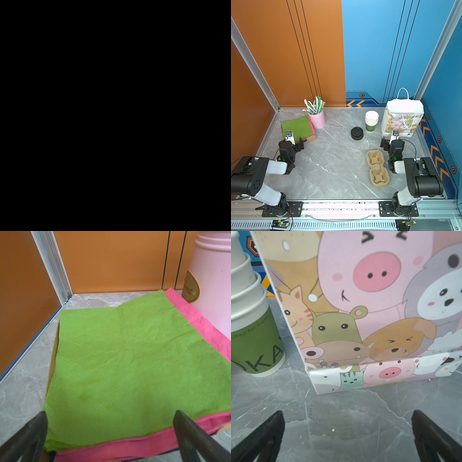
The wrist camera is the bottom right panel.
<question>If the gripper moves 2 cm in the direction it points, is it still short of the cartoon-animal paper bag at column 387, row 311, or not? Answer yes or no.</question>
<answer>Yes</answer>
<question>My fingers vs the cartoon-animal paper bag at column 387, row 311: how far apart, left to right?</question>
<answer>Right by 3.1 cm</answer>
